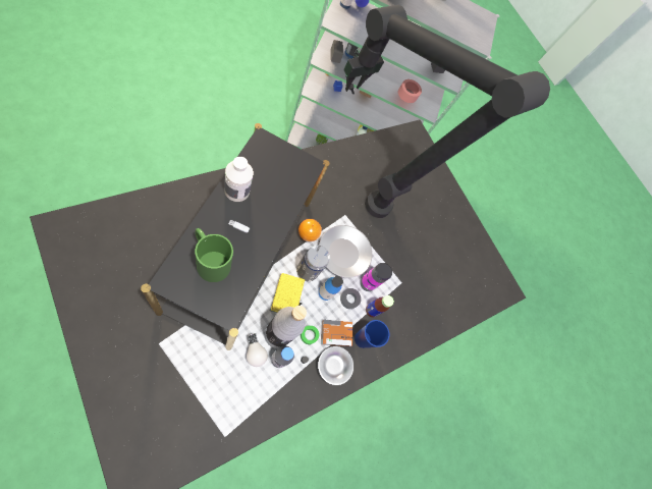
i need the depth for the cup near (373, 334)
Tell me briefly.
Roughly 114 centimetres.
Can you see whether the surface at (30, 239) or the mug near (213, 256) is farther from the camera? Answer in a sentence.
The surface at (30, 239) is the farther one.
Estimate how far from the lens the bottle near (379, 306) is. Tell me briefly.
Close to 111 centimetres.
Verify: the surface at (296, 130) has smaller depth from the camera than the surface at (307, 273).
no
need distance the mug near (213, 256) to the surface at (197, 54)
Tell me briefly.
About 216 centimetres, straight-line.
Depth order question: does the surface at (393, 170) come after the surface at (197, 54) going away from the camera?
no
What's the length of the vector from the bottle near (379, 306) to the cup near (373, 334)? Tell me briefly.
Straight line: 10 centimetres.
